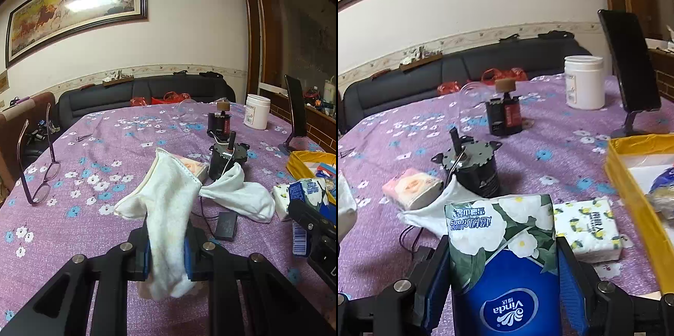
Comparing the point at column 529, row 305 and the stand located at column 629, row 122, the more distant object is the stand located at column 629, row 122.
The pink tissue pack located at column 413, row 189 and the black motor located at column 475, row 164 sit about 83 mm from each other.
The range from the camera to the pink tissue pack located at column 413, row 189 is 251 mm.
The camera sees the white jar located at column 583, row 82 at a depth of 423 mm.
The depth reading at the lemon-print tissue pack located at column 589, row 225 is 172 mm.
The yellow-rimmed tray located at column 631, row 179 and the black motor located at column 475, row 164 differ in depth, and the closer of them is the yellow-rimmed tray.
